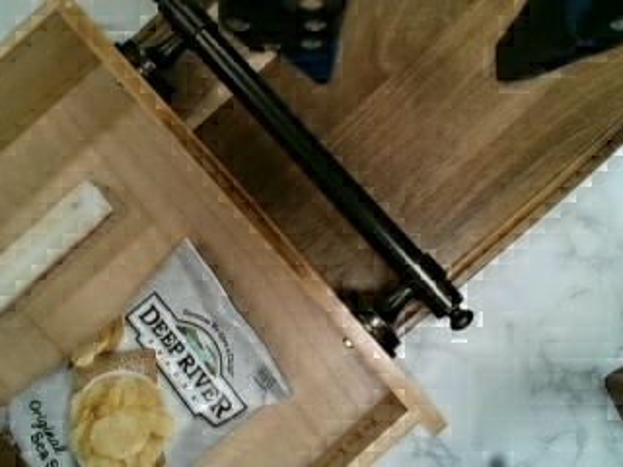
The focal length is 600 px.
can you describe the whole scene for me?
a light wooden drawer is tilted across the left side of the view, holding a printed snack bag and a pale, long item. a dark metal bar handle runs diagonally beside a brown wooden surface, with a white marbled surface around it. dark gripper parts poke in at the top.
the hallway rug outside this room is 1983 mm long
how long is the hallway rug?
1983 mm
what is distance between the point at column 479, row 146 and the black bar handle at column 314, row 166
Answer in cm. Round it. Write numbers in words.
fourteen centimetres
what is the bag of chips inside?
a wooden drawer
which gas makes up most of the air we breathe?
nitrogen
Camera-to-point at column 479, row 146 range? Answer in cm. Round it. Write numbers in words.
forty-four centimetres
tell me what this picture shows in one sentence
an open wooden drawer with a black bar handle, seen from above, with a snack bag and a white block-like item inside.
